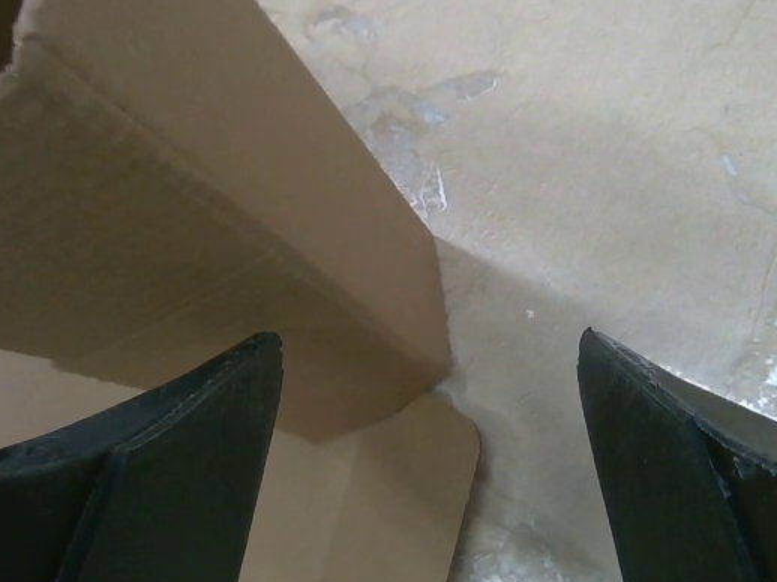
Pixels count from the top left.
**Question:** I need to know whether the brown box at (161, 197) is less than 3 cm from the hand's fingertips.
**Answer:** No

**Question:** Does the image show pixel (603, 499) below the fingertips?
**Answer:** Yes

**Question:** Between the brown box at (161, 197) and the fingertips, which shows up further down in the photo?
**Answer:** The fingertips

